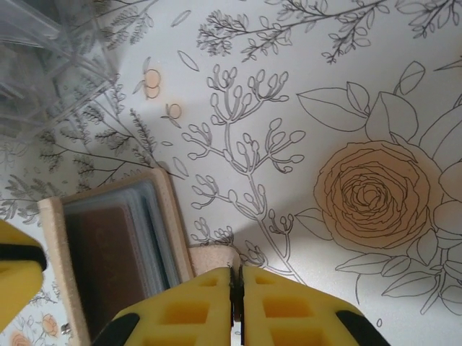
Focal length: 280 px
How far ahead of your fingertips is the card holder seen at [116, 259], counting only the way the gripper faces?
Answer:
2.9 cm
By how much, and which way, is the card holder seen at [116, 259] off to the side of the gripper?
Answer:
left by 5.3 cm
